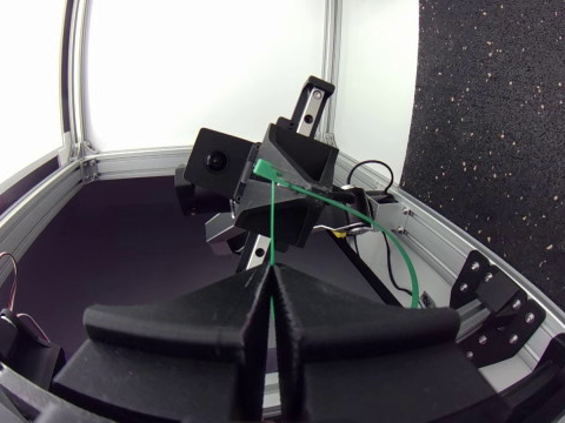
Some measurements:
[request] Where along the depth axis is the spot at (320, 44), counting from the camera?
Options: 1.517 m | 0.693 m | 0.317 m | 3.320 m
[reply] 0.693 m
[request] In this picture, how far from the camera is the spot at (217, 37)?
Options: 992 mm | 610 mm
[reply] 610 mm
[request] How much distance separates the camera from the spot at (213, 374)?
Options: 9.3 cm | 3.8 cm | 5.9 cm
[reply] 3.8 cm
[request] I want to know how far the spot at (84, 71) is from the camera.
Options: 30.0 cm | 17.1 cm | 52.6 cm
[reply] 52.6 cm
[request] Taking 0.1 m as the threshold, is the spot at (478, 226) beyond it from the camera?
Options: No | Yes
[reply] Yes
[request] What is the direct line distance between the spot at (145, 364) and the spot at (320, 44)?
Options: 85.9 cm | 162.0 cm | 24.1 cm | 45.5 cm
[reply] 85.9 cm
